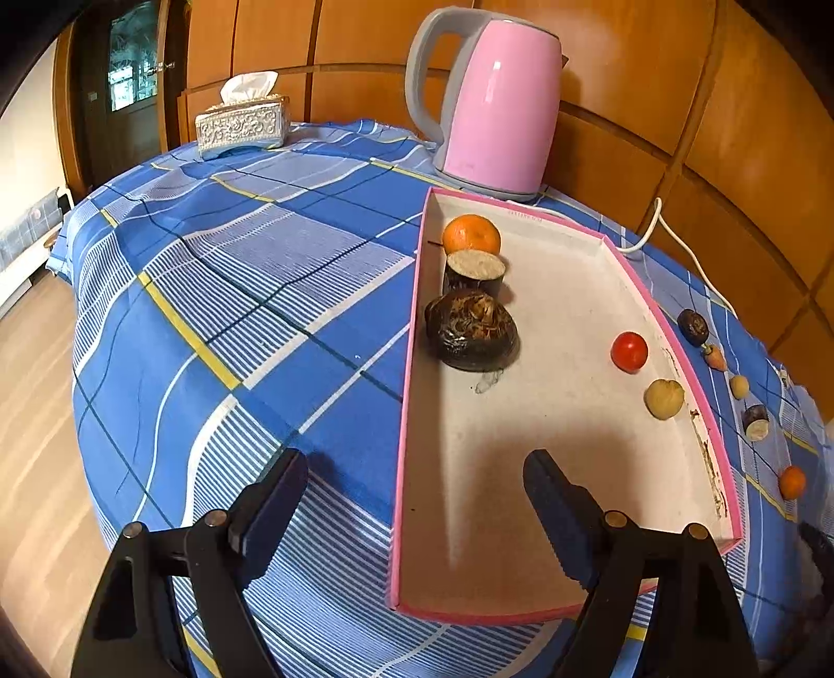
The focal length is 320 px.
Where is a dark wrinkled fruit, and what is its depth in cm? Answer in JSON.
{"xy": [470, 330], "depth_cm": 15.1}
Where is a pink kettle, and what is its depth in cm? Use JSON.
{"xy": [493, 133], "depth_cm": 28.2}
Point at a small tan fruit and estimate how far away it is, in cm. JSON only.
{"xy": [664, 394], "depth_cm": 15.0}
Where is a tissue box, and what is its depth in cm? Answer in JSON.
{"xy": [259, 123], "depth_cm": 39.3}
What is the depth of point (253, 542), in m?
0.065
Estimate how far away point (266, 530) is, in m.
0.074
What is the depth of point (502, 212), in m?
0.268
